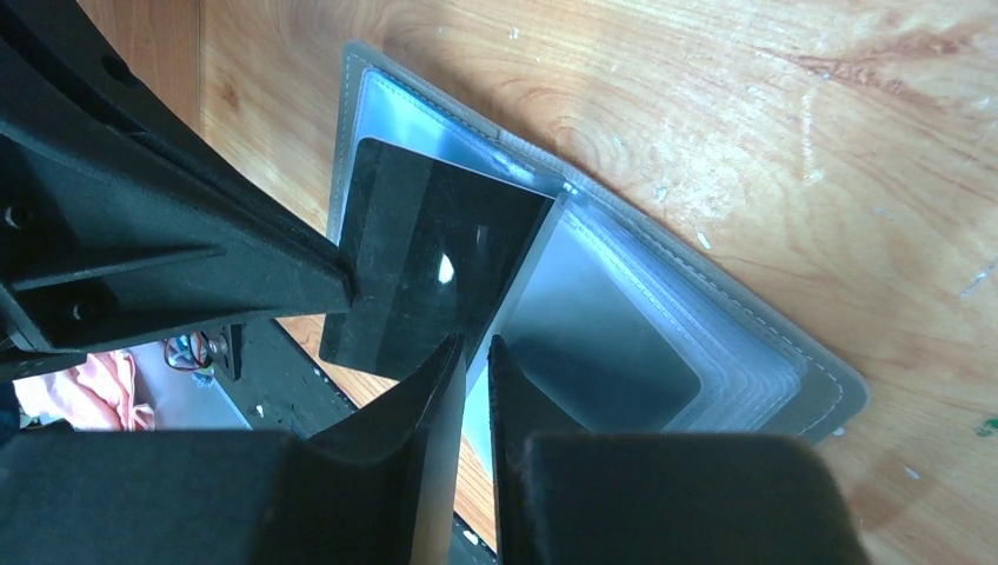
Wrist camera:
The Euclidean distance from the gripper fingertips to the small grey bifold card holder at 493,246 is 1.3in.
